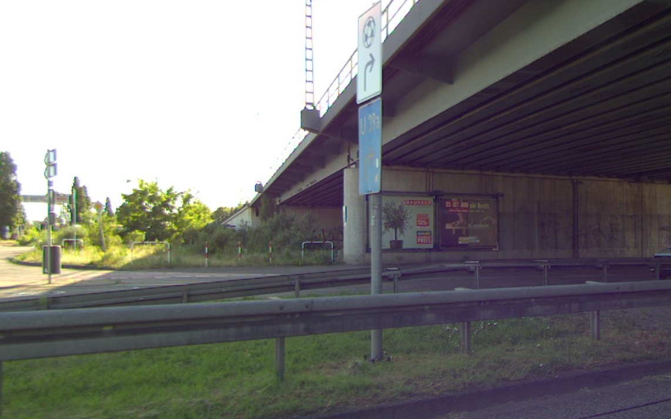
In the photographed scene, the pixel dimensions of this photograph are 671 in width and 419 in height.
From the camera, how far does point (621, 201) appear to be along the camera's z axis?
33457mm

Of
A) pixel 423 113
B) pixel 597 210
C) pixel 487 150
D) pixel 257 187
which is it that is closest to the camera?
pixel 423 113

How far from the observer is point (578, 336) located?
258 inches

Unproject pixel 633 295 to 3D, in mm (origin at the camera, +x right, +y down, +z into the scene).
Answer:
(3535, 979, 6432)

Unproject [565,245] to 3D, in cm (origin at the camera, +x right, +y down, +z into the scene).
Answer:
(1330, 200, 3196)

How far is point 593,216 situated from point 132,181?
38.7 meters

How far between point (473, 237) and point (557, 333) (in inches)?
914

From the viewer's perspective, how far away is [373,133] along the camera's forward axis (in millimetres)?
5680

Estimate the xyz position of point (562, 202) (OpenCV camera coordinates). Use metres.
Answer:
(13.16, -0.44, 32.00)

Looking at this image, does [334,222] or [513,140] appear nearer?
[513,140]

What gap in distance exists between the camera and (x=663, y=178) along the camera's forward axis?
1532 inches

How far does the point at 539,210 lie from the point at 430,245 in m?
7.44

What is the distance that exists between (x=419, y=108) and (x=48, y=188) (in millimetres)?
11376

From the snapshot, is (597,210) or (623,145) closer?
(623,145)

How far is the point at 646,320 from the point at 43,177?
50.3 feet

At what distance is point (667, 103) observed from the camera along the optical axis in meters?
15.7

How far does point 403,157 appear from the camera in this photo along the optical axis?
2887cm

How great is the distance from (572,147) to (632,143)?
248 cm

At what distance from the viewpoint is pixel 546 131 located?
20.5 m

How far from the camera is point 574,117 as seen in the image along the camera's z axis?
1814cm

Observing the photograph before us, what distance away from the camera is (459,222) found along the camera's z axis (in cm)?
2957

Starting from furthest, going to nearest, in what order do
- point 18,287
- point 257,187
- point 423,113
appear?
point 257,187
point 423,113
point 18,287
